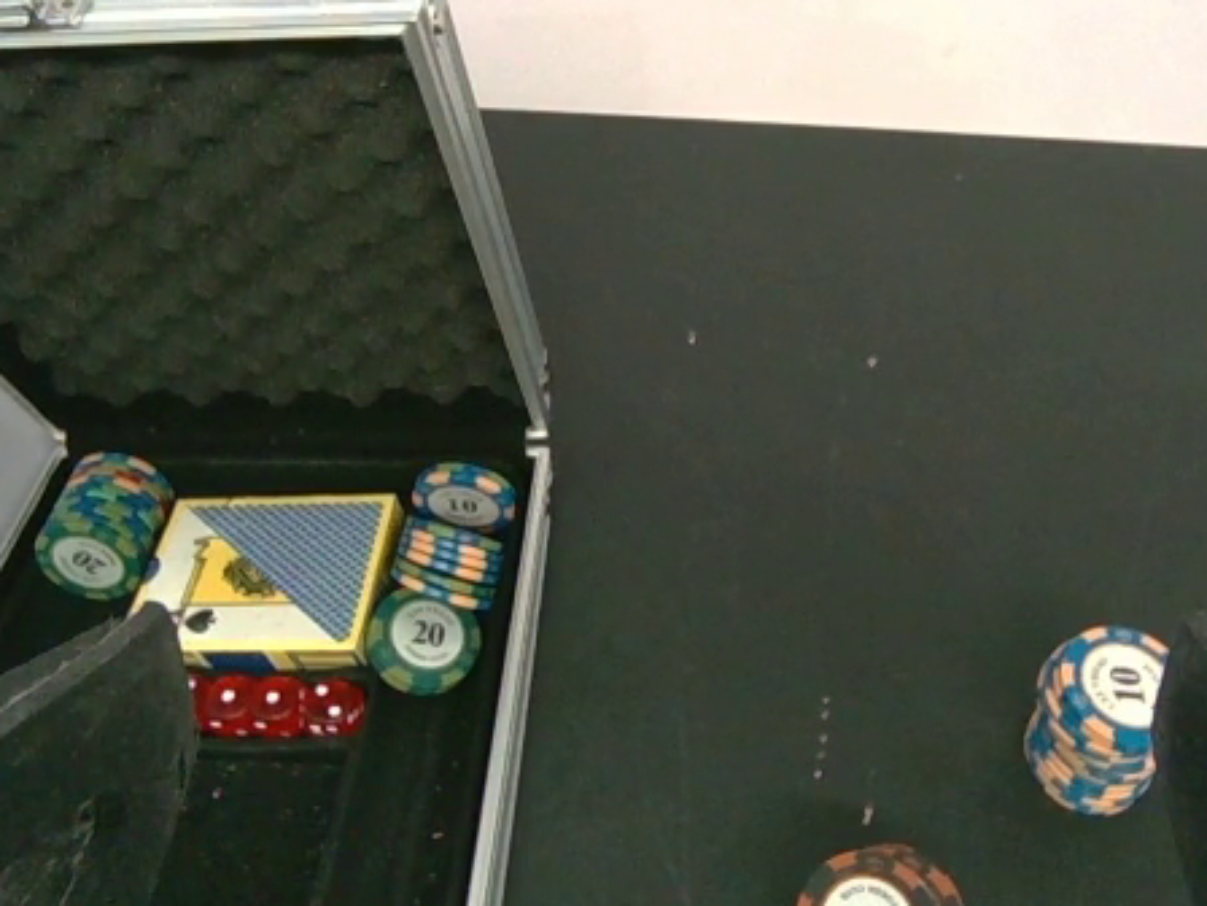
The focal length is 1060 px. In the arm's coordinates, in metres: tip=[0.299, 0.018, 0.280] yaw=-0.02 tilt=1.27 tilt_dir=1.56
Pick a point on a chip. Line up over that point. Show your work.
Chip: pixel (876, 901)
Spot straight below the gripper: below the image
Error right in the image ≈ 0.049 m
Error up in the image ≈ 0.057 m
Image right, in the arm's axes = (cos(yaw), sin(yaw)) = (cos(-0.02), sin(-0.02)) = (1.000, -0.020)
Image up, in the arm's axes = (-sin(yaw), cos(yaw)) = (0.020, 1.000)
Move = error right × image right + error up × image up = 0.049 × (1.000, -0.020) + 0.057 × (0.020, 1.000) = (0.050, 0.056) m
Target = tip + move = (0.299, 0.018) + (0.050, 0.056) = (0.349, 0.074) m
Length of the move = √(0.050² + 0.056²) = 0.075 m
Already lined up (within 0.02 m)? 0.075 ≥ 0.02, so no
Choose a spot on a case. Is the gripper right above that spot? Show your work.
Case: pixel (171, 214)
Spot straight below the gripper: below the image
Error right in the image ≈ -0.164 m
Error up in the image ≈ 0.217 m
Image right, in the arm's axes = (cos(yaw), sin(yaw)) = (cos(-0.02), sin(-0.02)) = (1.000, -0.020)
Image up, in the arm's axes = (-sin(yaw), cos(yaw)) = (0.020, 1.000)
Move = error right × image right + error up × image up = -0.164 × (1.000, -0.020) + 0.217 × (0.020, 1.000) = (-0.160, 0.220) m
Target = tip + move = (0.299, 0.018) + (-0.160, 0.220) = (0.139, 0.238) m
Length of the move = √((-0.160)² + 0.220²) = 0.272 m
Lined up (within 0.02 m)? 0.272 ≥ 0.02, so no
